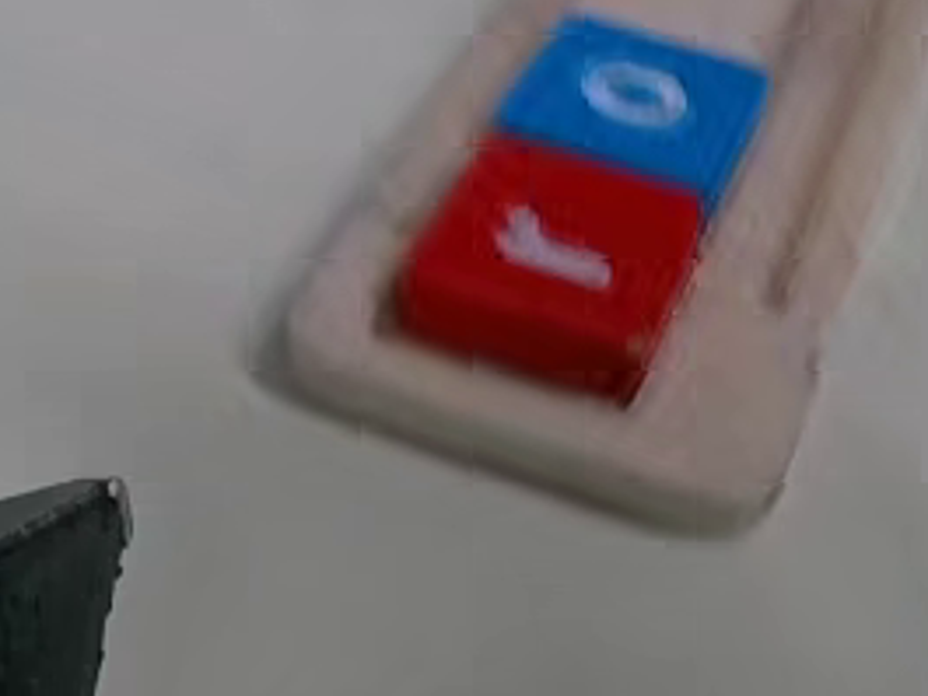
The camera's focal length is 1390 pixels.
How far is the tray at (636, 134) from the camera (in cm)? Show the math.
Actual size ≈ 6.2 cm
Endpoints: (445, 68), (872, 217)
Size in pixels = √((872 - 445)² + (217 - 68)²) = 452 px
Depth = focal length × actual size / size in pixels = 1390 × 6.2 / 452 = 19.1 cm
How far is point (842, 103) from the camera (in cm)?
19.6
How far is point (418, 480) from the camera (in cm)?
15.1
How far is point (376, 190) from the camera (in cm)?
17.7
